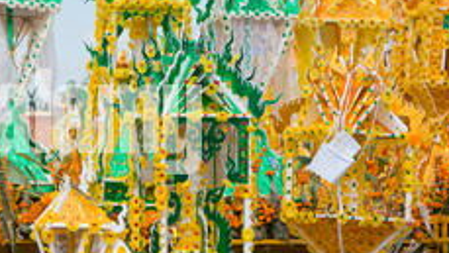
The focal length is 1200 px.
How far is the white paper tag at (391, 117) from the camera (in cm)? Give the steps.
Endpoints: (376, 106), (407, 132)
True span ≈ 26.5 cm
Apparent span = sqrt((407 - 376)^2 + (132 - 106)^2) = 40 px
Depth = focal length * true span / apparent span = 1200 * 26.5 / 40 = 795.0 cm
